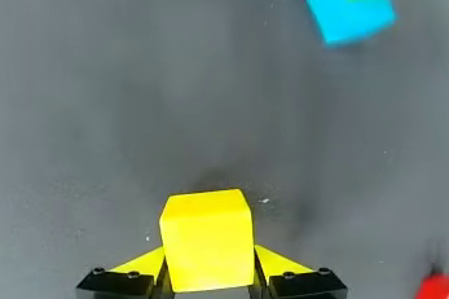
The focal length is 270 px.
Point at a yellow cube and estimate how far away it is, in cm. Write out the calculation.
Location: (206, 227)
Endpoints: (164, 245), (253, 236)
Size in pixels = √((253 - 164)² + (245 - 236)²) = 89 px
Physical size ≈ 2.9 cm
Distance = focal length · physical size / size in pixels = 270 · 2.9 / 89 = 8.8 cm
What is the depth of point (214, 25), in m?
0.125
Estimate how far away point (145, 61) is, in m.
0.122
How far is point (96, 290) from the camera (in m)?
0.062
